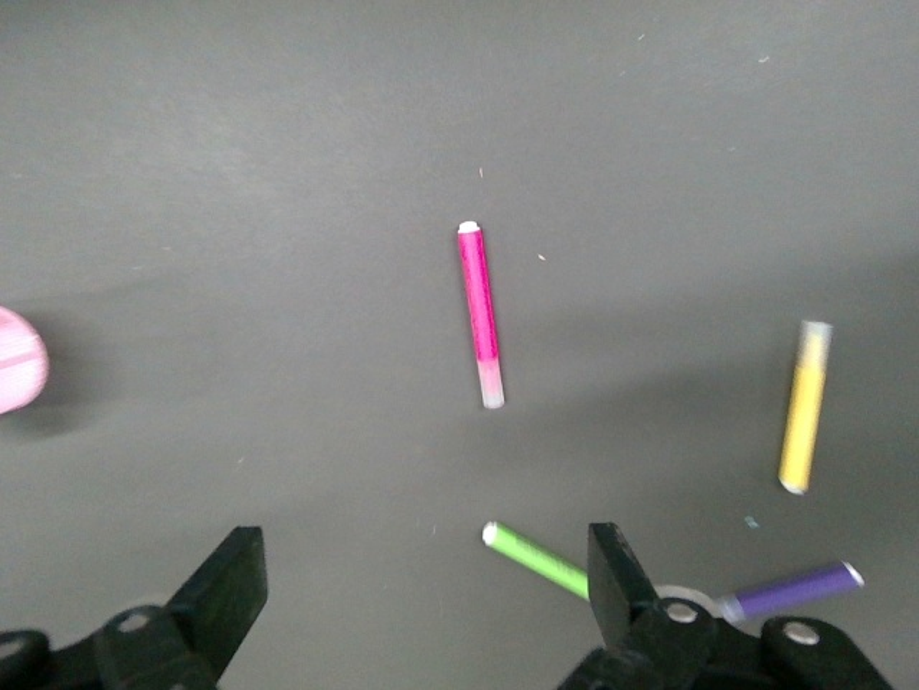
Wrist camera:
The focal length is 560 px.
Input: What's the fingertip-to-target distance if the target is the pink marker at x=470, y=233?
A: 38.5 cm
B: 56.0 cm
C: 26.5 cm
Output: C: 26.5 cm
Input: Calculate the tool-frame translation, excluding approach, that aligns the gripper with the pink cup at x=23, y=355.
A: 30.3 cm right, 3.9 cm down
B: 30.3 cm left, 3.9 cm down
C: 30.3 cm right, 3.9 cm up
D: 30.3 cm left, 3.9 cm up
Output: D: 30.3 cm left, 3.9 cm up
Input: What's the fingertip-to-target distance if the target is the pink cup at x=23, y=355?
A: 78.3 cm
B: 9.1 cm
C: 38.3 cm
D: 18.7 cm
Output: C: 38.3 cm
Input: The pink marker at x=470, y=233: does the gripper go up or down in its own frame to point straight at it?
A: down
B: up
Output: B: up
